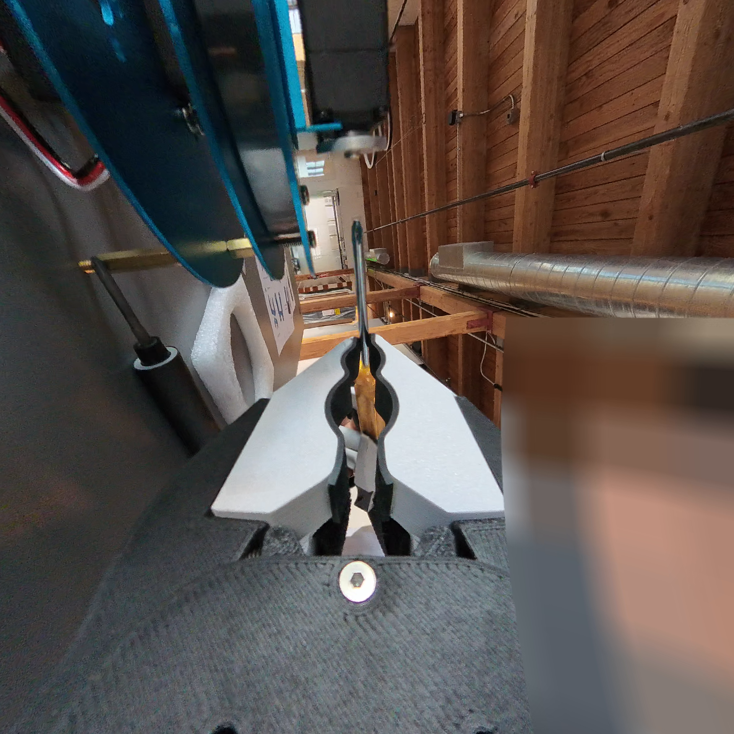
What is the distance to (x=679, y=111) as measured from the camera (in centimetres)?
153.6

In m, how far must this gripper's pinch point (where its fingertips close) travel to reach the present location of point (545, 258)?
2.496

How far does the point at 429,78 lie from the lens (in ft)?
14.169

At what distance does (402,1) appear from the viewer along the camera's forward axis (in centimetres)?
396.5

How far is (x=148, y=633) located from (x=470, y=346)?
478.7 cm

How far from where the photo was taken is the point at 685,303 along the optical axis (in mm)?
1297

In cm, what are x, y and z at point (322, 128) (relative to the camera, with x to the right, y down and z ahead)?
(-1.1, -5.9, 7.7)

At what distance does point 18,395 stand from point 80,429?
0.065 ft

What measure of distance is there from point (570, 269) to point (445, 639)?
2.334 meters

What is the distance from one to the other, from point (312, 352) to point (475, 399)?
9.938 feet

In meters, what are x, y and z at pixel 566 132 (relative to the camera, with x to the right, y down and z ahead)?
(1.641, -1.927, 2.534)

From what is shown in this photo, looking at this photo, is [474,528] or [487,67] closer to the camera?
[474,528]

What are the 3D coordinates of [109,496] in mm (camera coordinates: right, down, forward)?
(-82, 41, 98)

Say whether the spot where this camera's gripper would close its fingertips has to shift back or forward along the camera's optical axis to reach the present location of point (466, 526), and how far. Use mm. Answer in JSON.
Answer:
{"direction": "back", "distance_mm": 91}

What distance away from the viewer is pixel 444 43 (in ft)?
13.728

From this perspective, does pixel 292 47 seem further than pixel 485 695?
Yes

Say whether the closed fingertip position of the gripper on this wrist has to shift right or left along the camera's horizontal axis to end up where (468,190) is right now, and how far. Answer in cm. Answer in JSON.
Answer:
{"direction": "right", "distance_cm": 125.3}

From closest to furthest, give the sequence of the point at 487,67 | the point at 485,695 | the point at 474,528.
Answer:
1. the point at 485,695
2. the point at 474,528
3. the point at 487,67

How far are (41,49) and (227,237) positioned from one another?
0.066 m

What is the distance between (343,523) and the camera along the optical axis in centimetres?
15.6

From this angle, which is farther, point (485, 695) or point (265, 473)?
point (265, 473)

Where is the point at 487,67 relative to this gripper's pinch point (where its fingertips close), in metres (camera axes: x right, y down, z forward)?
(1.314, -3.257, 3.211)

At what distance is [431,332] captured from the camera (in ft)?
10.136

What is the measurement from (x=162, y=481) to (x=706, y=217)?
107.10 inches

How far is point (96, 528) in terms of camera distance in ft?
0.300

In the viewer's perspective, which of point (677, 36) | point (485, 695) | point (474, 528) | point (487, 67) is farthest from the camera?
point (487, 67)

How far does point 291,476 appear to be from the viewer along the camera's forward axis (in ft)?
0.235
